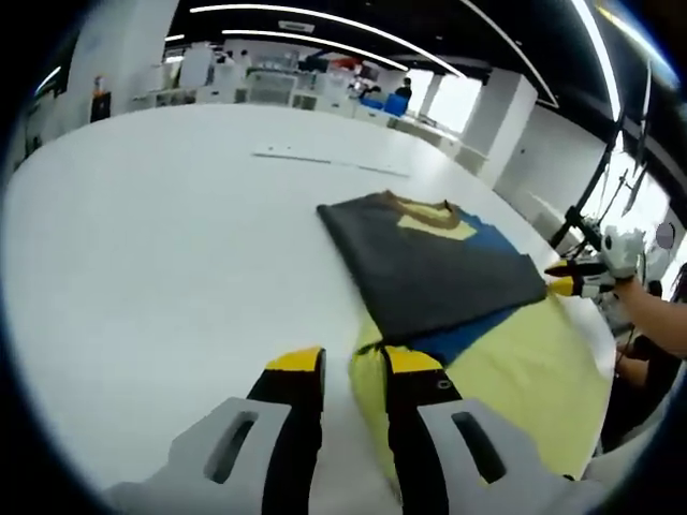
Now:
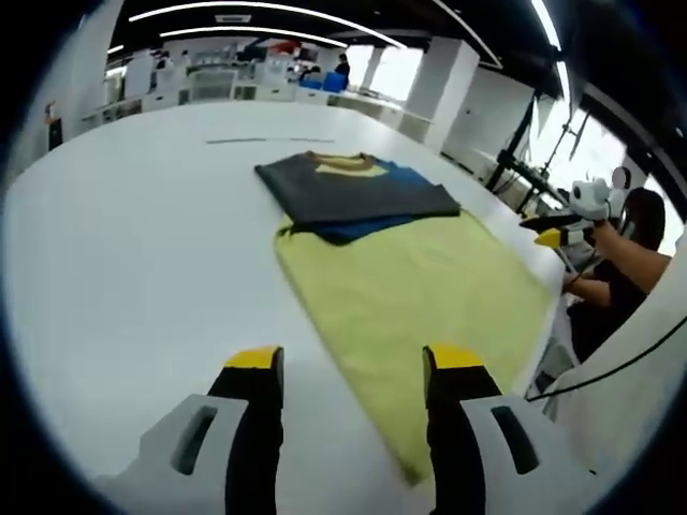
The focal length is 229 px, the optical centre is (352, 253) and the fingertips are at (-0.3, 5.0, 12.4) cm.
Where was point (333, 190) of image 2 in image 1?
[422, 261]
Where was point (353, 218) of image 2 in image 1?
[454, 318]
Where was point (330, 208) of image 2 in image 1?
[423, 300]
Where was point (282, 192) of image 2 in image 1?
[357, 258]
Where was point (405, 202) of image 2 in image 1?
[503, 285]
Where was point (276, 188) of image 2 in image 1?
[348, 248]
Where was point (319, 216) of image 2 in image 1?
[411, 314]
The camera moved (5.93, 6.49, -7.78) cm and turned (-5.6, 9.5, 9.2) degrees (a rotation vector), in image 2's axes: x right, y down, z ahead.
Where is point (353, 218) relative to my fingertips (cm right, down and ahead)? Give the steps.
Same point in image 1: (454, 318)
Lens distortion: too large to triangulate
Depth ~ 25.8 cm
Right of the camera = (x - centre x) * depth / focal length = (353 - 352) * 25.8 / 229 = 0.1 cm
Down from the camera = (y - centre y) * depth / focal length = (218 - 253) * 25.8 / 229 = -3.9 cm
Offset = (right, down, depth) - fingertips = (0.1, -3.9, 25.8) - (-0.3, 5.0, 12.4) = (0.4, -8.9, 13.4) cm
Between the fingers? no
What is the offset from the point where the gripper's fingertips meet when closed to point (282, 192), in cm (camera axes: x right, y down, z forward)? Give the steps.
Same point in image 1: (357, 258)
Lens distortion: too large to triangulate
Depth ~ 25.9 cm
Right of the camera ~ -8.4 cm
Down from the camera ~ -7.3 cm
Offset = (right, down, depth) - fingertips = (-8.4, -7.3, 25.9) - (-0.3, 5.0, 12.4) = (-8.1, -12.3, 13.5) cm
Between the fingers? no
